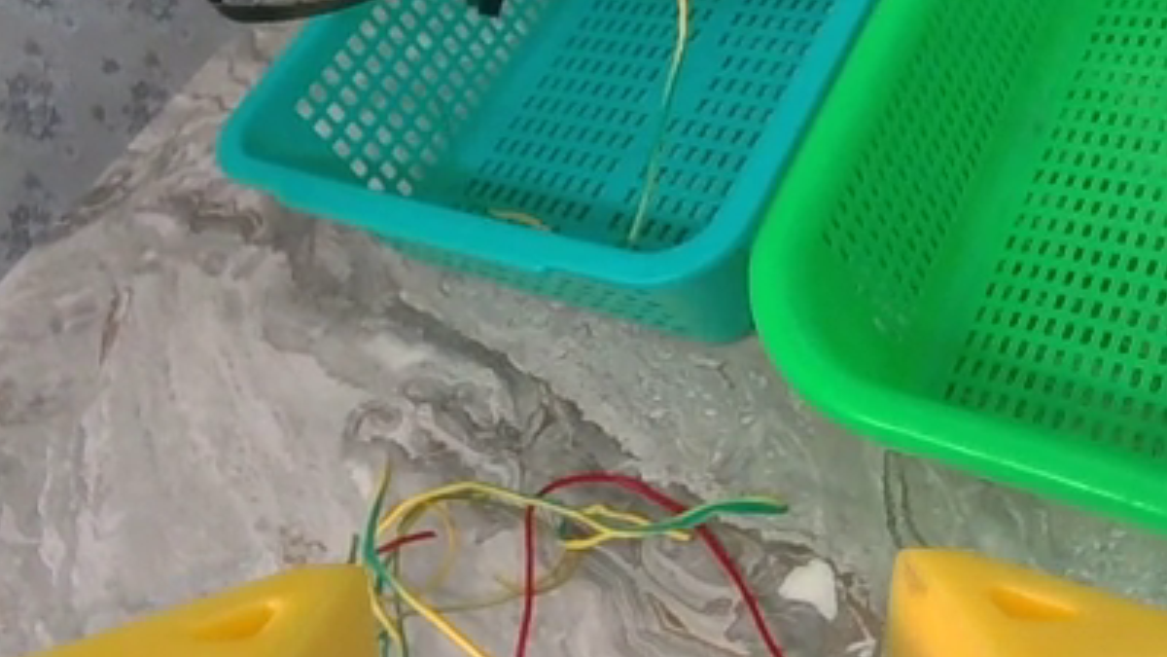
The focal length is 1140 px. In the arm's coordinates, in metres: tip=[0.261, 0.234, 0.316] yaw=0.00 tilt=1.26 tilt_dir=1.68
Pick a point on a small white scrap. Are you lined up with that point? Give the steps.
Small white scrap: pixel (809, 585)
Going straight down, the gripper lands: below the picture
Offset right in the picture ≈ -0.035 m
Offset up in the picture ≈ 0.142 m
Picture right, in the arm's axes = (cos(yaw), sin(yaw)) = (cos(0.00), sin(0.00)) = (1.000, 0.000)
Picture up, in the arm's axes = (-sin(yaw), cos(yaw)) = (0.000, 1.000)
Move = offset right × picture right + offset up × picture up = -0.035 × (1.000, 0.000) + 0.142 × (0.000, 1.000) = (-0.035, 0.142) m
Goal = tip + move = (0.261, 0.234) + (-0.035, 0.142) = (0.226, 0.376) m
Length of the move = √((-0.035)² + 0.142²) = 0.146 m
Lined up (within 0.02 m)? 0.146 ≥ 0.02, so no
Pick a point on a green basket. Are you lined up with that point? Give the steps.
Green basket: pixel (1153, 229)
Going straight down, the gripper lands: below the picture
Offset right in the picture ≈ 0.117 m
Offset up in the picture ≈ 0.252 m
Picture right, in the arm's axes = (cos(yaw), sin(yaw)) = (cos(0.00), sin(0.00)) = (1.000, 0.000)
Picture up, in the arm's axes = (-sin(yaw), cos(yaw)) = (0.000, 1.000)
Move = offset right × picture right + offset up × picture up = 0.117 × (1.000, 0.000) + 0.252 × (0.000, 1.000) = (0.117, 0.252) m
Goal = tip + move = (0.261, 0.234) + (0.117, 0.252) = (0.378, 0.486) m
Length of the move = √(0.117² + 0.252²) = 0.278 m
Lined up (within 0.02 m)? 0.278 ≥ 0.02, so no
